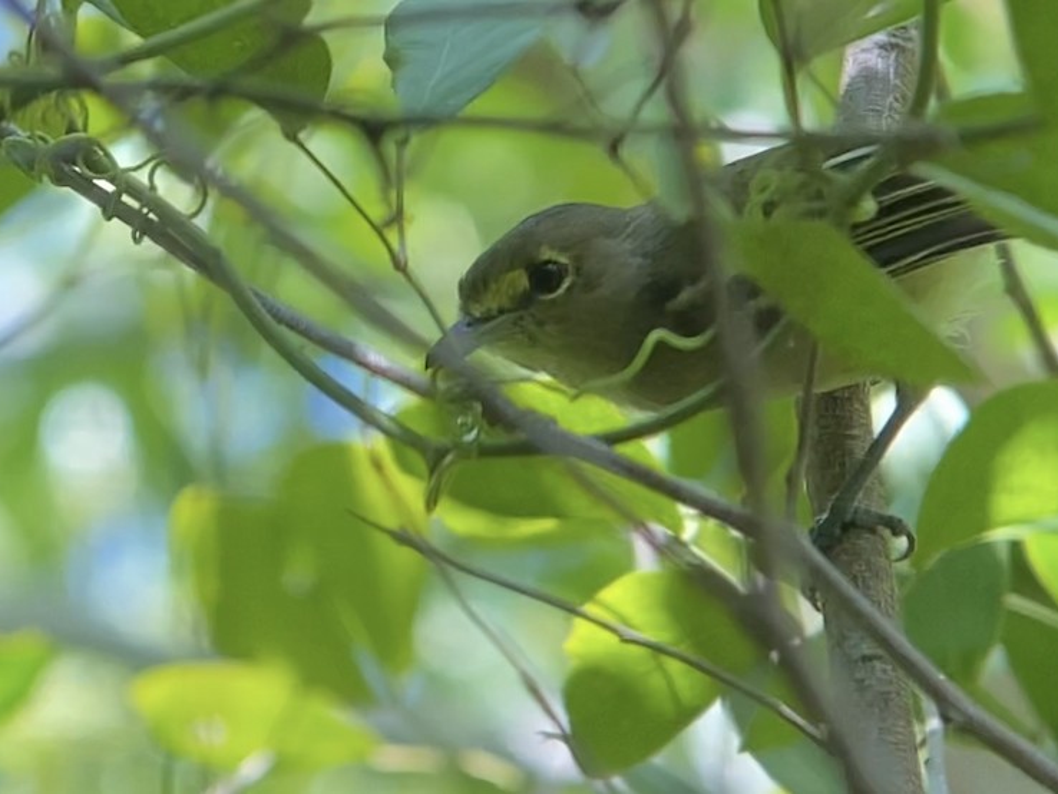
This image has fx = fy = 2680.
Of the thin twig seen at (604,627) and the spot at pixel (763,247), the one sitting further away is the thin twig seen at (604,627).
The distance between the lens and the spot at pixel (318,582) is 495 mm.
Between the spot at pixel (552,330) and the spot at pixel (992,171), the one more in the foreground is the spot at pixel (992,171).
